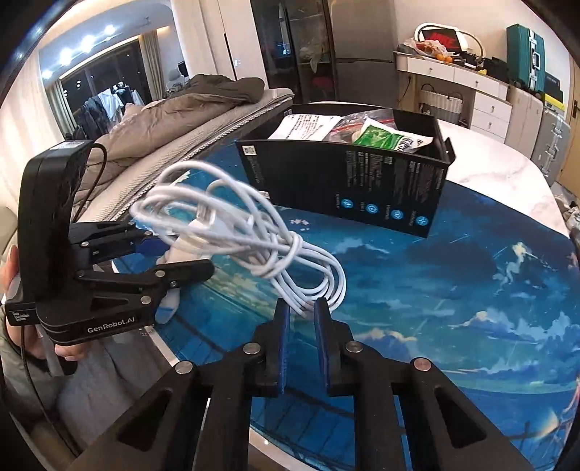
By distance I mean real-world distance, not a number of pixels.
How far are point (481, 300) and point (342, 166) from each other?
0.143 metres

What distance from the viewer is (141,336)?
0.460 feet

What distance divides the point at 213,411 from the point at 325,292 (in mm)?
104

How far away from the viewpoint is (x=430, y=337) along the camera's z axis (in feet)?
0.375

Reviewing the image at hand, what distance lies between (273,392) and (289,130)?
20.2 cm

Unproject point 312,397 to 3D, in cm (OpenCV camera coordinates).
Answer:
(0.6, 8.2, 10.6)

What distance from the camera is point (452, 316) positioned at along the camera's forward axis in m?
0.119

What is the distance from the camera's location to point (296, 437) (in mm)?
91

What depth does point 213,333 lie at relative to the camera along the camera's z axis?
13.8cm

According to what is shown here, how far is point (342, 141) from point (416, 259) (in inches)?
4.50

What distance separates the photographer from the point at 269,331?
8.8cm

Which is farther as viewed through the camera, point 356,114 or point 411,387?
point 356,114

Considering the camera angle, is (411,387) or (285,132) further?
(285,132)

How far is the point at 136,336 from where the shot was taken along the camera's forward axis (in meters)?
0.140

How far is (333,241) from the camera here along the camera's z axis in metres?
0.174

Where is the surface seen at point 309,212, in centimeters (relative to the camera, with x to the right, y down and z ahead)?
(0.8, -3.5, 19.9)

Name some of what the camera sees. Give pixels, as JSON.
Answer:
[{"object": "bundled white charging cable", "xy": [254, 239]}]

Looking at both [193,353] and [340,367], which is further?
[193,353]
